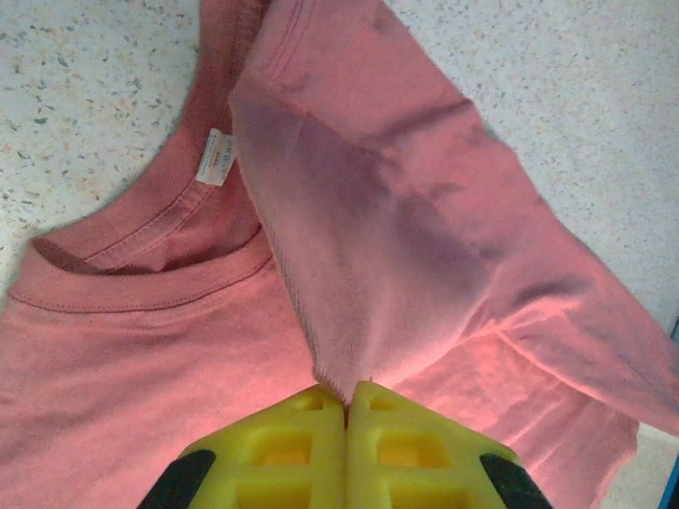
From the camera's point of view, which is nearer: the spot at (569, 306) or the spot at (143, 304)? Answer: Should be the spot at (143, 304).
From the camera's point of view, which is nearer: the spot at (220, 396) or the spot at (666, 465)? Answer: Should be the spot at (220, 396).
From the camera's point of view, which is nearer: the spot at (111, 28) or the spot at (244, 459)? Answer: Should be the spot at (244, 459).
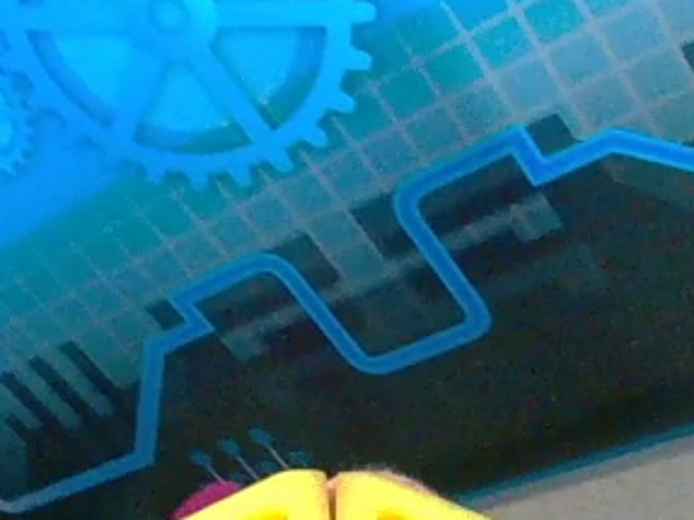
From the camera's point of view, which is nearer: the spot at (465, 42) or the spot at (15, 245)? Answer: Should be the spot at (465, 42).
